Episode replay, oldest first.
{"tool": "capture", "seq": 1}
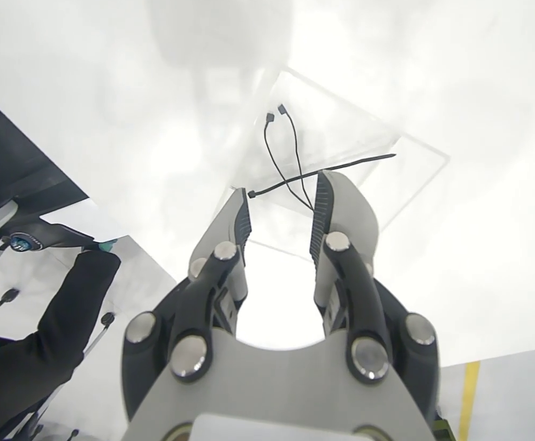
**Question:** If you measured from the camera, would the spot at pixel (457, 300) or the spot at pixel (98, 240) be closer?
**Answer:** the spot at pixel (457, 300)

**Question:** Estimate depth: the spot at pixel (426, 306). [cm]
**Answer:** 25.3 cm

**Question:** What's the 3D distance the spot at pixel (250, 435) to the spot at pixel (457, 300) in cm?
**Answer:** 28.0 cm

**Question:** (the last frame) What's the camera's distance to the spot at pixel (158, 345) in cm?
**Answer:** 7.3 cm

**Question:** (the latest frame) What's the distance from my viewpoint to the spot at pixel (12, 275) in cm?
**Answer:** 131.1 cm

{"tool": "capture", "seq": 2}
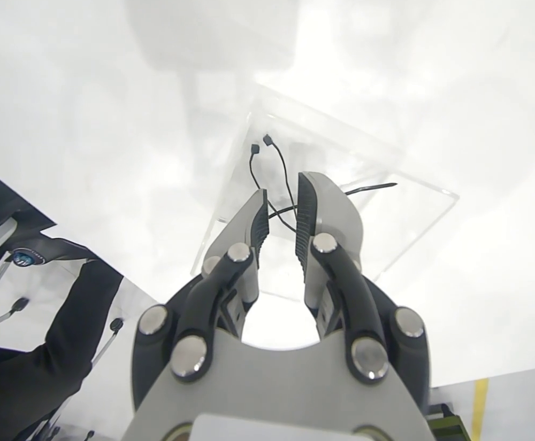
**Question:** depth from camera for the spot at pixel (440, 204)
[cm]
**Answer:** 14.7 cm

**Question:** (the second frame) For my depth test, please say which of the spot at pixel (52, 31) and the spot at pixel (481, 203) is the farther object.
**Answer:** the spot at pixel (481, 203)

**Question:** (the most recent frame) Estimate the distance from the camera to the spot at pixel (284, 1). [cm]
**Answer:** 8.6 cm

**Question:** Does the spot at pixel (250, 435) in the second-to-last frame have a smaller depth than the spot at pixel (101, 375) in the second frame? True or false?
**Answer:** true

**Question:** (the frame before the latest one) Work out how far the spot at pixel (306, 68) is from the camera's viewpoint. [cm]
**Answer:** 12.0 cm

